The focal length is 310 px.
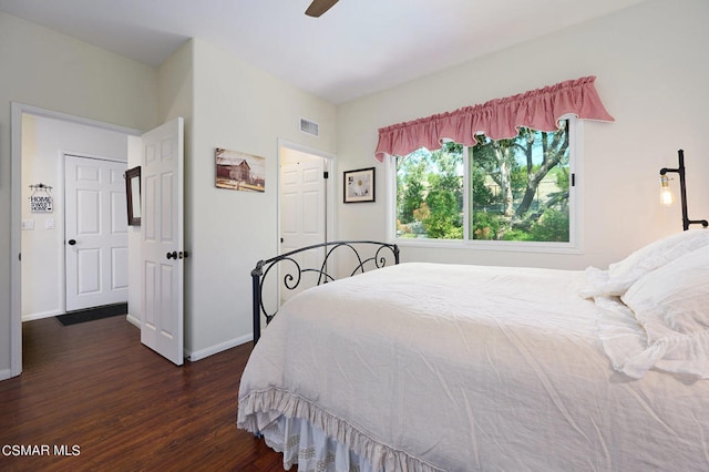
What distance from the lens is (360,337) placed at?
110 centimetres

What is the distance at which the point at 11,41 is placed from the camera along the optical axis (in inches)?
87.6

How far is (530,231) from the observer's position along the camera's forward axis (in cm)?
271

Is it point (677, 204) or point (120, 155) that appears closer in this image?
point (677, 204)

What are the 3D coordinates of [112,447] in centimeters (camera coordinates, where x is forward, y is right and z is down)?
(154, -122, 106)

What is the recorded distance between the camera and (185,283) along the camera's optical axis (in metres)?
2.63

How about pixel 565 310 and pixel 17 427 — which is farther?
pixel 17 427

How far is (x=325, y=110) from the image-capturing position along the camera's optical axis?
3826 mm

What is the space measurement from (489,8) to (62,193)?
16.4 feet

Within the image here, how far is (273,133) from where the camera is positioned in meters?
3.21

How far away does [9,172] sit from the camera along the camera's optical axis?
2.22 metres

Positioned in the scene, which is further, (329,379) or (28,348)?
(28,348)

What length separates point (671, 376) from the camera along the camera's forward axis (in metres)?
0.68

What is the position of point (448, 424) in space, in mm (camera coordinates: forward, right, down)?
(883, 270, 545)

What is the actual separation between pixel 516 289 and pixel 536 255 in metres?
1.46

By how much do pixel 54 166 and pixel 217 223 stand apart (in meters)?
2.77

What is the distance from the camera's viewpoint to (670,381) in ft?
2.20

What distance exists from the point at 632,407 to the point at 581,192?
222 cm

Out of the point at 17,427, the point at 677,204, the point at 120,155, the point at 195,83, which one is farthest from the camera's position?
the point at 120,155

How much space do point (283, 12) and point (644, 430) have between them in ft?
9.36

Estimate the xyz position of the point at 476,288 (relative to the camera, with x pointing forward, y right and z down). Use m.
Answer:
(1.44, 0.57, 0.25)

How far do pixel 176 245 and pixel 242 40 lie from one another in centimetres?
181

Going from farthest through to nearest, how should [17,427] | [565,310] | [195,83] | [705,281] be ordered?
1. [195,83]
2. [17,427]
3. [565,310]
4. [705,281]
